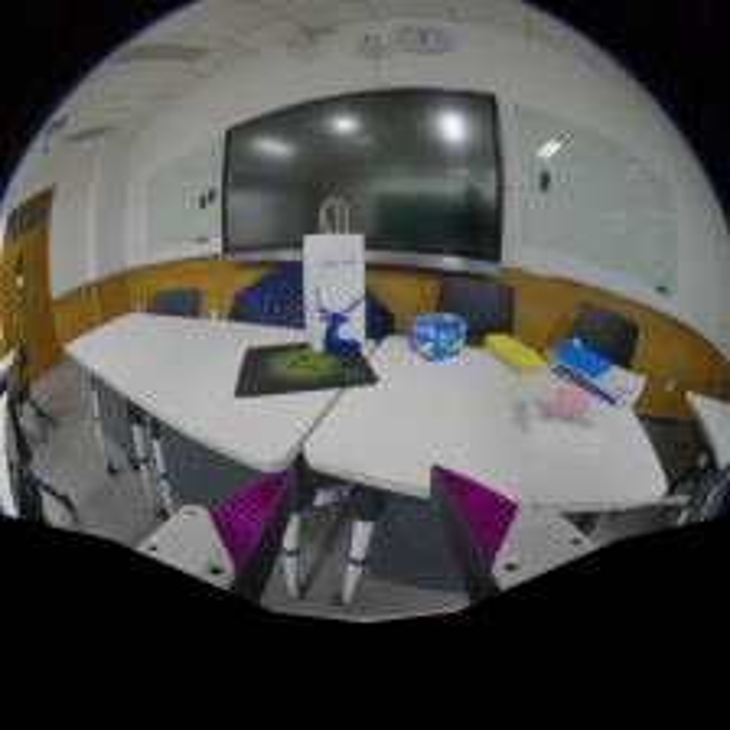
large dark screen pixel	[363, 171]
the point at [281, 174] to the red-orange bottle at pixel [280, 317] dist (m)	Can't see any red-orange bottle.
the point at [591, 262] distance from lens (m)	1.25
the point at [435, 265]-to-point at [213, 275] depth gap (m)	0.60
